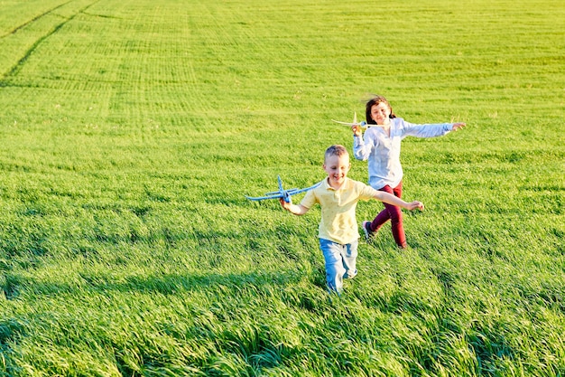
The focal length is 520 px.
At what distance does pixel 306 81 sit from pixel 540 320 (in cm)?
1957

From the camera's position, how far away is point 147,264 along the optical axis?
5598 millimetres

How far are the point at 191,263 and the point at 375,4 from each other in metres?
35.9

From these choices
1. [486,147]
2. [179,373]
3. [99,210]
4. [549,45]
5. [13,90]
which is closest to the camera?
[179,373]

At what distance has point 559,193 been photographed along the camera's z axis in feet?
26.6

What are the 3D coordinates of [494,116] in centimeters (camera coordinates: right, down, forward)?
(645, -220, 1598)

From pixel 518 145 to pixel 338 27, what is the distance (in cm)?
2230

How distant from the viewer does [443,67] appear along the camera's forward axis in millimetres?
24547

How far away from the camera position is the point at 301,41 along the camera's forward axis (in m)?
29.6

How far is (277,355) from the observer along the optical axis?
150 inches

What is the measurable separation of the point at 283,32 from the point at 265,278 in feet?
94.0

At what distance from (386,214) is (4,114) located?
15953 millimetres

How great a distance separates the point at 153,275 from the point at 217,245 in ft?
3.53

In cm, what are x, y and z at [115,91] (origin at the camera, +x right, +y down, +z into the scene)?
(-686, -396, 2150)

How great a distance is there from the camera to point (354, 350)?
373 centimetres

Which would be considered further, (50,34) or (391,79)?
(50,34)

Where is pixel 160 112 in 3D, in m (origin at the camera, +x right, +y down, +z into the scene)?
(-4.16, -2.58, 17.83)

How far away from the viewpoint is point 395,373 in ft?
11.5

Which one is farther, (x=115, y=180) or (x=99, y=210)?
(x=115, y=180)

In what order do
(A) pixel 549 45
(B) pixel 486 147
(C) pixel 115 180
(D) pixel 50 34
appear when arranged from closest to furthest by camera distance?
(C) pixel 115 180
(B) pixel 486 147
(A) pixel 549 45
(D) pixel 50 34

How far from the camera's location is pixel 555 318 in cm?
406

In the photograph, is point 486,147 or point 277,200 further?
point 486,147

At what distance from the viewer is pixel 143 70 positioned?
24.9 metres
